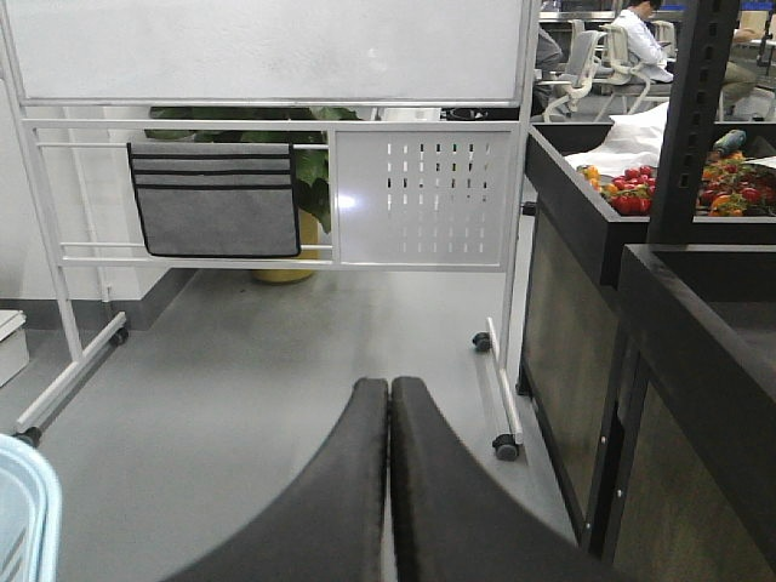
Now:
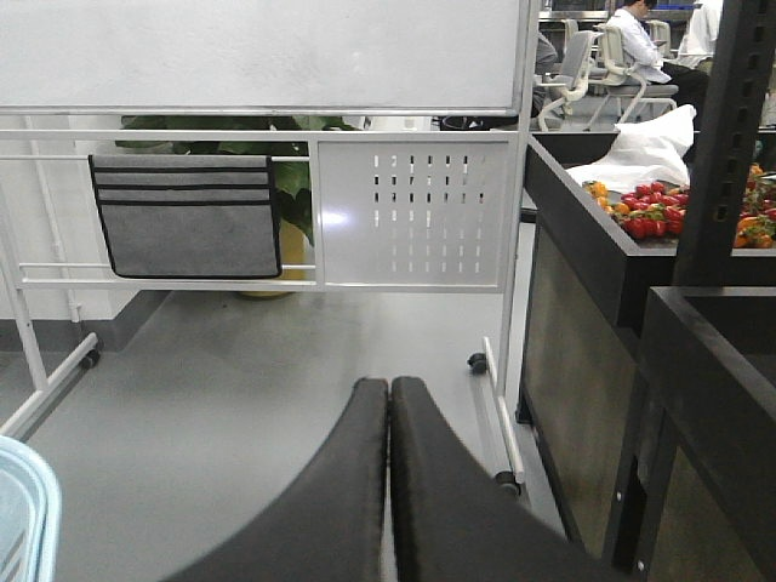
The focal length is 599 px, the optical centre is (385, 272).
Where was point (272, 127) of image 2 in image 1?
[289, 118]
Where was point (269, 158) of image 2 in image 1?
[291, 146]
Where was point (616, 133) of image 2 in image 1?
[611, 124]
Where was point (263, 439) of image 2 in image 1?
[282, 407]
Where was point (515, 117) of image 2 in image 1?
[517, 108]
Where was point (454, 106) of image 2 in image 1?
[461, 97]
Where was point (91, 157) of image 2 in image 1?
[129, 144]
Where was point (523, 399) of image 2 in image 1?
[523, 373]
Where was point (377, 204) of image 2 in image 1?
[390, 189]
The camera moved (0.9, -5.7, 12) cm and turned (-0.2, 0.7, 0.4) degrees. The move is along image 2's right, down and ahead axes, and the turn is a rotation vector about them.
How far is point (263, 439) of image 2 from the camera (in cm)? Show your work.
Same point in image 1: (282, 407)
Lens distortion: small
Without the rotation = (282, 407) rotated by (0.2, -0.7, -0.4) degrees = (275, 406)
Shift in y = 406 - 439 = -33 px
Pixels from centre = 406 - 272 = 134 px
Depth = (focal length × move down - pixels from centre × move ahead) / shift = (599 × (-5.7) - 134 × 12) / (-33) = (-3414.3 - 1608) / (-33) = -5022.3 / (-33) = 152.2 cm
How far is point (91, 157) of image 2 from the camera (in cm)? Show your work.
Same point in image 1: (129, 144)
Lens distortion: small
Without the rotation = (129, 144) rotated by (0.2, -0.7, -0.4) degrees = (119, 143)
Shift in x = 119 - 91 = 28 px
Pixels from centre = 119 - 385 = -266 px
Depth = (focal length × move right - pixels from centre × move ahead) / shift = (599 × 0.9 - (-266) × 12) / 28 = (539.1 - (-3192)) / 28 = 3731.1 / 28 = 133.3 cm
